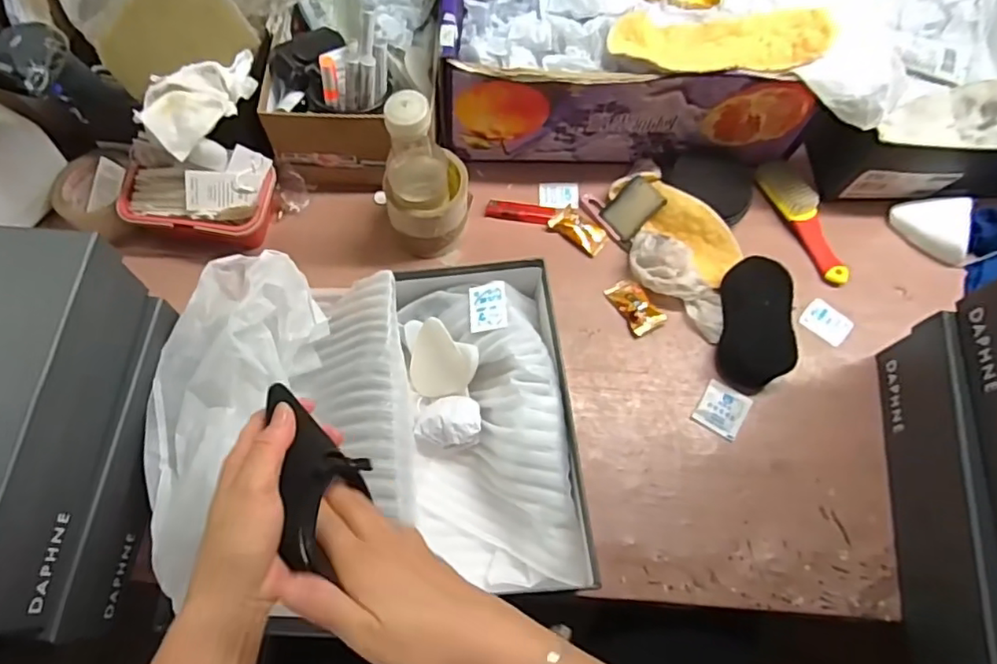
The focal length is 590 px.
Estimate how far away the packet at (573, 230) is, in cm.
66.7
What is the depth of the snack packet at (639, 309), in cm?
63.1
